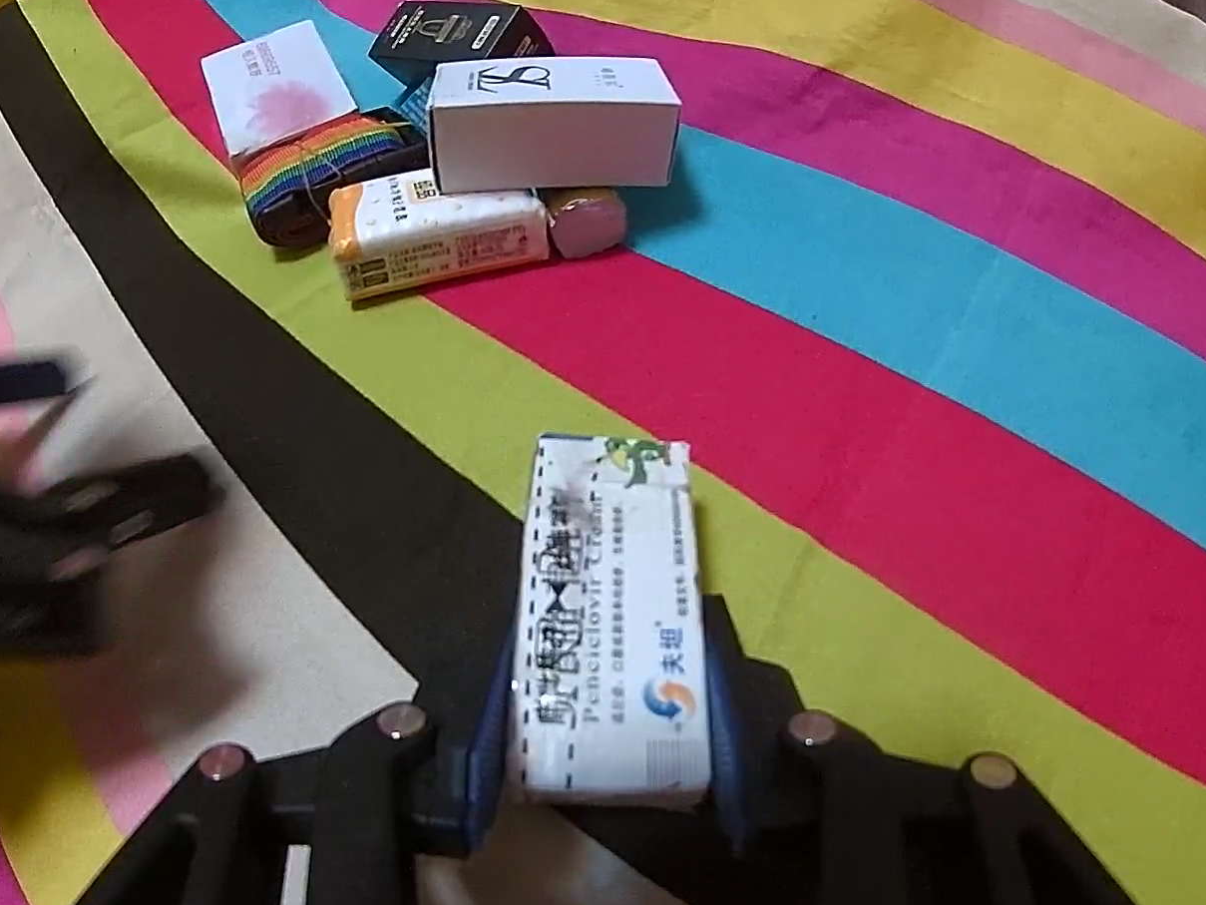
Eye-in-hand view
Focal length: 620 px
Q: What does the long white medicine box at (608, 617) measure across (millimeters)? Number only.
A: 31
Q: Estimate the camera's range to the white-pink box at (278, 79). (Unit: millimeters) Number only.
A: 225
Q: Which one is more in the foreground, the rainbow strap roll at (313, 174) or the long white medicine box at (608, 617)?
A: long white medicine box
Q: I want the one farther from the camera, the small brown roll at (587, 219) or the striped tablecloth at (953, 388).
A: small brown roll
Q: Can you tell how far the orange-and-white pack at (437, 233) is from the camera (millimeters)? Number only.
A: 178
